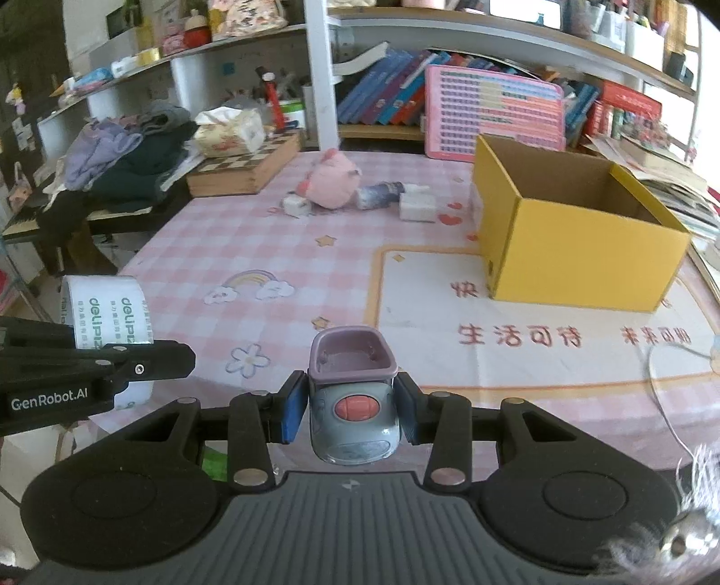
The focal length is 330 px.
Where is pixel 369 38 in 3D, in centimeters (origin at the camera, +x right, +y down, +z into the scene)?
(5.7, -71.1, 71.2)

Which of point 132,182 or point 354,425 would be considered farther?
point 132,182

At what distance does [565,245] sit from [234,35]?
0.728 m

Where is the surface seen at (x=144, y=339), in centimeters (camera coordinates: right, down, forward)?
(-10.6, 2.1, 15.0)

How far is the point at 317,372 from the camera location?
0.123 metres

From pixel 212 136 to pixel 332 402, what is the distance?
1.984 feet

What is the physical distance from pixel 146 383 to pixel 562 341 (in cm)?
34.1

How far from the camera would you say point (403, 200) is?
44.3 centimetres

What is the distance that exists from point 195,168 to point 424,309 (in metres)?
0.513

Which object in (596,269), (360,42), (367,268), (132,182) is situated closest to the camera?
(596,269)

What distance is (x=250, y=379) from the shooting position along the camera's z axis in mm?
273

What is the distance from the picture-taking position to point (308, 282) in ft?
1.197

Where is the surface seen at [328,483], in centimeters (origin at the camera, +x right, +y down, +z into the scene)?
(-0.4, 3.2, 5.3)

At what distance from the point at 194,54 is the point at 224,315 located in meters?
0.836

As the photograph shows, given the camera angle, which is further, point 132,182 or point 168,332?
point 132,182

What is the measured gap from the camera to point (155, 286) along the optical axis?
1.239ft

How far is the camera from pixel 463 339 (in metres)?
0.294

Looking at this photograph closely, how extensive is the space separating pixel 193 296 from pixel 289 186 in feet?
0.966

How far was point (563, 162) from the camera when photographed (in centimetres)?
38.9

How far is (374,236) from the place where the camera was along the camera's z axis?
16.80 inches

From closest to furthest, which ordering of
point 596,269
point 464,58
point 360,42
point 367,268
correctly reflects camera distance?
point 596,269
point 367,268
point 464,58
point 360,42

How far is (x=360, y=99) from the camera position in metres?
0.688

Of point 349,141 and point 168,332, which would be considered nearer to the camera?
point 168,332
